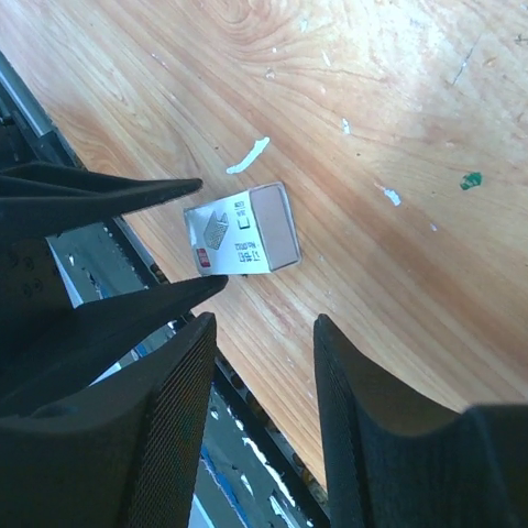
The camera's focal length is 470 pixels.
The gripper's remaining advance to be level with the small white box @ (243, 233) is 3.9 centimeters.
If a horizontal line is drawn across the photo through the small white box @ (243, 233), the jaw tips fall below it.
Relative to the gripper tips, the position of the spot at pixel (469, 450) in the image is lower.
